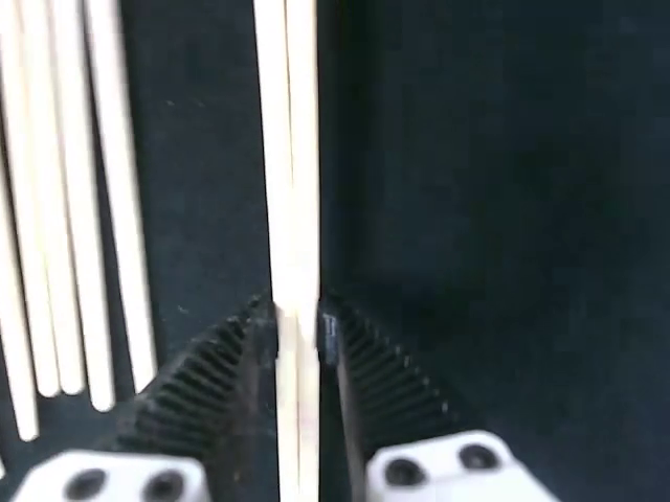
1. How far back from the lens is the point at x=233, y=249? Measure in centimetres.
14.1 centimetres
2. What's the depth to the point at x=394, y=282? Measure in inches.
5.9 inches
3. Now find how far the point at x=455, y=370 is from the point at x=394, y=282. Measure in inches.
1.6 inches
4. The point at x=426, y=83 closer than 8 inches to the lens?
yes
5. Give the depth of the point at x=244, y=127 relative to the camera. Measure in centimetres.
13.1 centimetres
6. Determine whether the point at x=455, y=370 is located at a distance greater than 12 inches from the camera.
no
